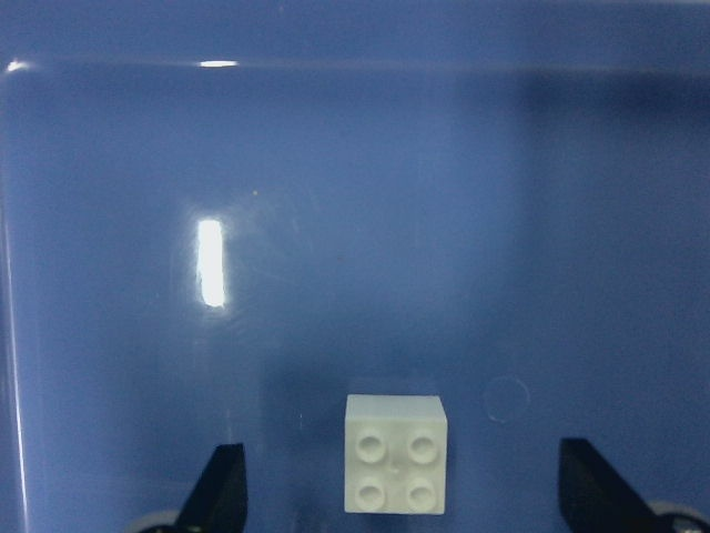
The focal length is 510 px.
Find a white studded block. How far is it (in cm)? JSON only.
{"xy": [395, 433], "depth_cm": 16.1}
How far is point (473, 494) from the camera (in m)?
0.184
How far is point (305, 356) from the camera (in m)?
0.180
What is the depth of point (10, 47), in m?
0.162
